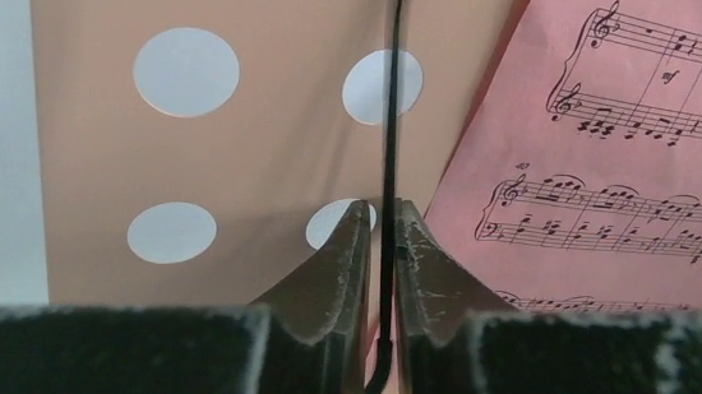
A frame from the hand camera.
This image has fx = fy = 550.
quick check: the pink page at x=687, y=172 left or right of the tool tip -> Right
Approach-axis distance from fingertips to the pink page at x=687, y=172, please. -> About 0.023 m
